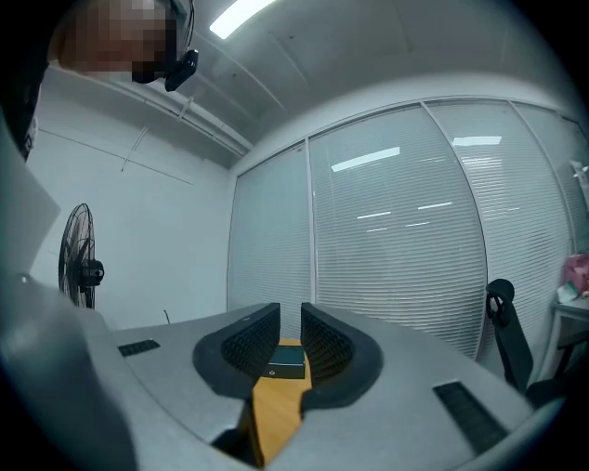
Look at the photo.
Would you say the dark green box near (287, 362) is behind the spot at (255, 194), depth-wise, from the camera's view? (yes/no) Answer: No.
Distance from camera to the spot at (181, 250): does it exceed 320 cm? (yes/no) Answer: No.
